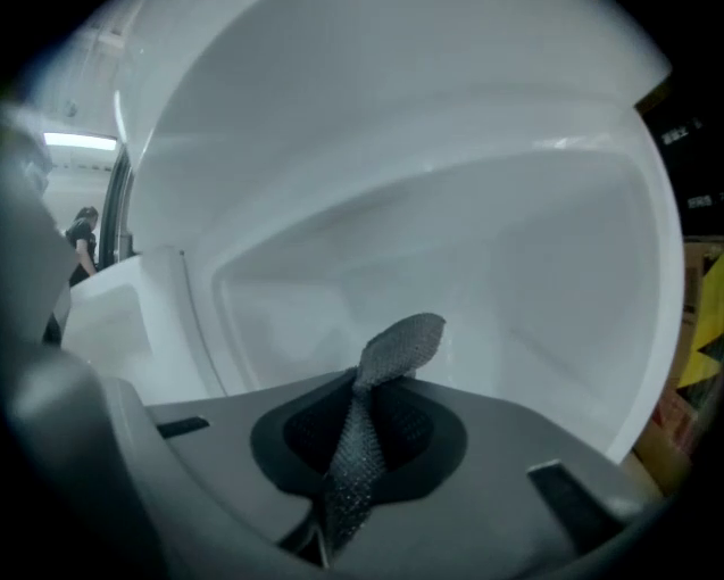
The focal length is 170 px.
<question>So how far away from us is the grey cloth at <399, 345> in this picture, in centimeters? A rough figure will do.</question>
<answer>9</answer>
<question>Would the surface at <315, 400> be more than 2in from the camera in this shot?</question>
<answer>Yes.</answer>
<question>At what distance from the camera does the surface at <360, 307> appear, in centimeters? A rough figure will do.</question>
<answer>23</answer>
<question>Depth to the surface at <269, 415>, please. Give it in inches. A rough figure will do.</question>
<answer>2</answer>
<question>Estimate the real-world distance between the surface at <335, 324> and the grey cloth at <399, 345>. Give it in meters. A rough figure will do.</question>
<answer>0.15</answer>
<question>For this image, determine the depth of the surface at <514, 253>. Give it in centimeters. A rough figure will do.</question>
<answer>17</answer>
